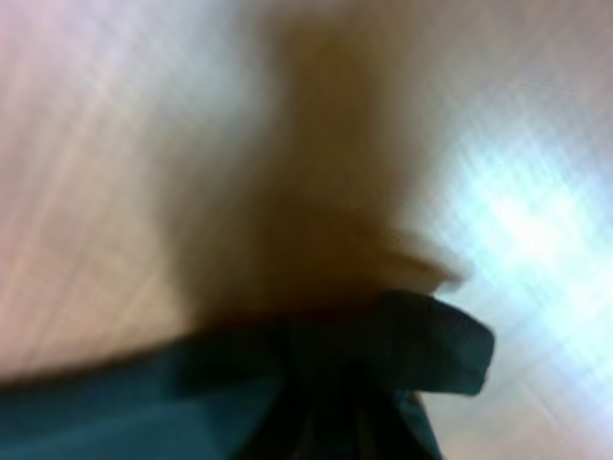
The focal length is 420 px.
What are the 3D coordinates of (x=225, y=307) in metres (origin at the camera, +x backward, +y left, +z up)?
(-0.091, 0.017, -0.017)

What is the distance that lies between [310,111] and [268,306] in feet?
0.139

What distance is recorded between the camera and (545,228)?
7.6 centimetres

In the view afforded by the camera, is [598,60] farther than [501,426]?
No

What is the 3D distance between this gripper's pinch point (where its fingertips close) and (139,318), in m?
0.046

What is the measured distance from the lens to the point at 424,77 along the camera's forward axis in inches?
2.60

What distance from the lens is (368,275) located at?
0.084m

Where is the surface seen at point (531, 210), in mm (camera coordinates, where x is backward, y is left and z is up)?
(-75, -42, 4)

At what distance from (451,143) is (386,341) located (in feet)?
0.139

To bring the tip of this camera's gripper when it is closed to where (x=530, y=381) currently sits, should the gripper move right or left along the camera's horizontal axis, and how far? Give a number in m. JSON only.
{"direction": "right", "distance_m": 0.047}

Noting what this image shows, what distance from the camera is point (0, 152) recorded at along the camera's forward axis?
79 mm

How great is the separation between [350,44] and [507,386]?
0.084 metres

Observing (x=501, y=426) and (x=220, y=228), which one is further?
(x=501, y=426)

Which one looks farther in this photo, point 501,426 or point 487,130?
point 501,426

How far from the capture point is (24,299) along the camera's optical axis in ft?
0.311

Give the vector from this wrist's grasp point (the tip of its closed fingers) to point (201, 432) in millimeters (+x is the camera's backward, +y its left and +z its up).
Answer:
(-11, 32, -16)

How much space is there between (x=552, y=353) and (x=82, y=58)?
110mm

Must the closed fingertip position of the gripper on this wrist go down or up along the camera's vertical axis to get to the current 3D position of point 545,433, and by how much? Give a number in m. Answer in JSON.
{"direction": "down", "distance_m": 0.018}

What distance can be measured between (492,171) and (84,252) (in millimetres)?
82

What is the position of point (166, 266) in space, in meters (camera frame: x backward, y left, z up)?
(-0.088, 0.029, -0.007)

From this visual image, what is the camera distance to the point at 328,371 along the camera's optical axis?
0.085 metres

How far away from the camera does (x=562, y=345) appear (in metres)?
0.089

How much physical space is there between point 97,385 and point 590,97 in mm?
121

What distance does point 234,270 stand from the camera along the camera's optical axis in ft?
0.284

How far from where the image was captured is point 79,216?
0.084 metres
